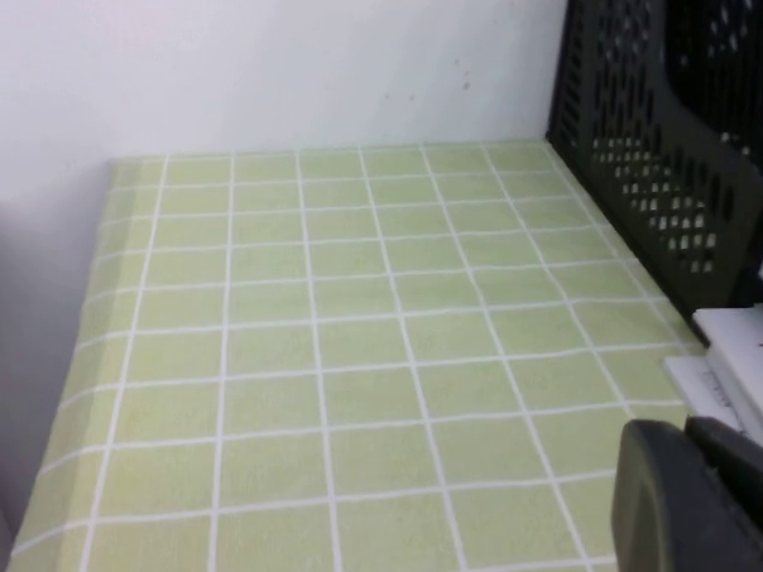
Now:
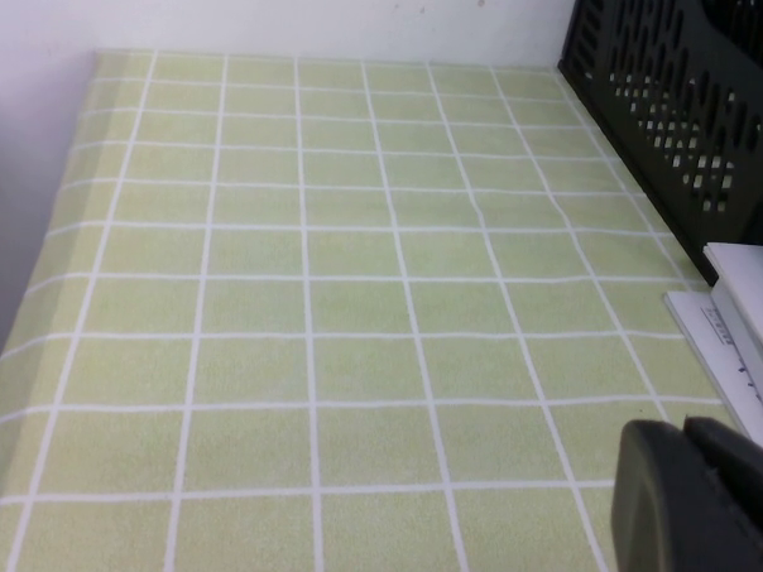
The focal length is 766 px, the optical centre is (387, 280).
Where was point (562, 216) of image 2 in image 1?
[559, 288]
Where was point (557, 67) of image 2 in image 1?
[545, 138]
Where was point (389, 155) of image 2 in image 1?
[391, 241]
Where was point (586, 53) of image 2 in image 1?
[570, 125]
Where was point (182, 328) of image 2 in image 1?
[206, 432]
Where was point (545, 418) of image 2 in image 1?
[553, 495]
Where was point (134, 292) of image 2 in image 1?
[159, 399]
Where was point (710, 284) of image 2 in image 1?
[705, 347]
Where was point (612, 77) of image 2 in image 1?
[595, 145]
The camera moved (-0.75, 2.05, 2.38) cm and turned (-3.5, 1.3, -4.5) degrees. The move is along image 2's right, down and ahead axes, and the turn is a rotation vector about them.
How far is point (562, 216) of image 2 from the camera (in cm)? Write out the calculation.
In image 1: (559, 288)
Lens distortion: small
Corrected for the turn = (559, 288) rotated by (3.5, -1.3, 4.5) degrees = (542, 254)
Shift in y = 254 - 216 = 38 px
Pixels from centre = 254 - 280 = -26 px
Depth = (focal length · move down - pixels from centre · move ahead) / shift = (766 · 2.05 - (-26) · 2.38) / 38 = (1570.3 - (-61.88)) / 38 = 1632.18 / 38 = 43.0 cm
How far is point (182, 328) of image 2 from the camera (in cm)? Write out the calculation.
In image 1: (206, 432)
Lens distortion: small
Corrected for the turn = (206, 432) rotated by (3.5, -1.3, 4.5) degrees = (180, 369)
Shift in y = 369 - 328 = 41 px
Pixels from centre = 369 - 280 = 89 px
Depth = (focal length · move down - pixels from centre · move ahead) / shift = (766 · 2.05 - 89 · 2.38) / 41 = (1570.3 - 211.82) / 41 = 1358.48 / 41 = 33.1 cm
